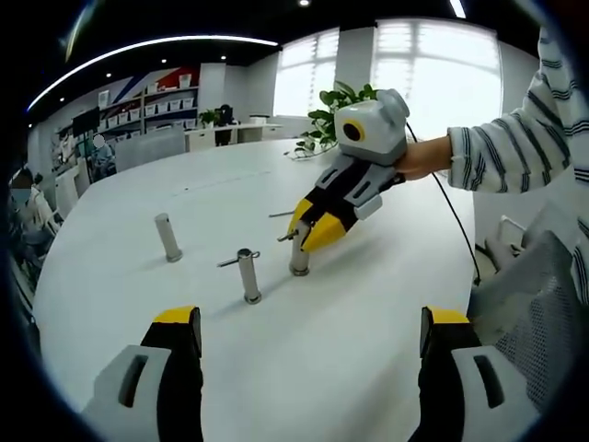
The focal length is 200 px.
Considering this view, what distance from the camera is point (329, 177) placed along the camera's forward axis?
0.23 meters

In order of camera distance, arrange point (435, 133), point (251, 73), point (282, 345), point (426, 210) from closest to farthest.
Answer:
point (282, 345), point (426, 210), point (435, 133), point (251, 73)

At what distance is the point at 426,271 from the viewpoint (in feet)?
0.81

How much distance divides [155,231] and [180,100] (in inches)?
199.36

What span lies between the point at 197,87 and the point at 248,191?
507.7cm

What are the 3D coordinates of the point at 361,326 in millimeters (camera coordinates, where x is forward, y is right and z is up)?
(173, 54, -102)

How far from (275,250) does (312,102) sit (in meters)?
3.46

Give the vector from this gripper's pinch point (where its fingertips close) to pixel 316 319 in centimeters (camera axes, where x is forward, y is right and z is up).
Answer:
(6.3, 0.5, -3.5)

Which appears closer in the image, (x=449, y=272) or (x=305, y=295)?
(x=305, y=295)

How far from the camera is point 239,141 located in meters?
3.56

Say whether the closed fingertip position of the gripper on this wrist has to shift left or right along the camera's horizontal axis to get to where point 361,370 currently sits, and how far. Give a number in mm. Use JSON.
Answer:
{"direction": "right", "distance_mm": 44}

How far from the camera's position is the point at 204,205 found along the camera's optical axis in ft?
1.17

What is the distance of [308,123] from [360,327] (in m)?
3.48

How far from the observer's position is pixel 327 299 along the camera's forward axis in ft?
0.66

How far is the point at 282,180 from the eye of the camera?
1.669 ft

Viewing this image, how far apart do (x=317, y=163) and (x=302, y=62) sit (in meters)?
3.49

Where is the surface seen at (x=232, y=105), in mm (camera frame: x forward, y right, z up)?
(4244, -2004, 3193)

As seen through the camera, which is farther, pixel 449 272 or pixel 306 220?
pixel 449 272

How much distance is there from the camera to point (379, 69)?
1837mm

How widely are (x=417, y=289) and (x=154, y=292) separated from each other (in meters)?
0.33

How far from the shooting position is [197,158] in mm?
705

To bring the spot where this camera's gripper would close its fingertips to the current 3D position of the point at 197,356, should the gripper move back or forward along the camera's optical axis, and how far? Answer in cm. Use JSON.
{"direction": "back", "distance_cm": 4.9}

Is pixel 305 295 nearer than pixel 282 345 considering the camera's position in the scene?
No

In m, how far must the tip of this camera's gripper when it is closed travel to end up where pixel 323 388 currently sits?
0.07

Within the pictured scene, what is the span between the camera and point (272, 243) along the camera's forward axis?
0.28 metres

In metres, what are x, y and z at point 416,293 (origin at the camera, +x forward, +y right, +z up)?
(0.211, 0.139, -0.087)

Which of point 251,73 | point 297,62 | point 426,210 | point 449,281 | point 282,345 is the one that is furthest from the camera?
point 251,73
